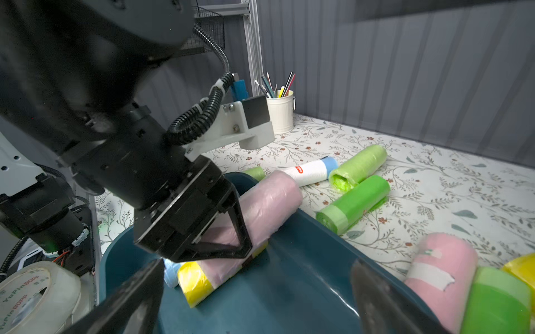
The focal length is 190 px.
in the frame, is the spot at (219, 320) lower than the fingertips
yes
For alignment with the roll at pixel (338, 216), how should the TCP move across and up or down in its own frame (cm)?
right 12.5 centimetres and down 11.5 centimetres
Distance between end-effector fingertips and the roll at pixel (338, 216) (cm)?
24.1 centimetres
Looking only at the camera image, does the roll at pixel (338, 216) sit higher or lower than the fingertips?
higher
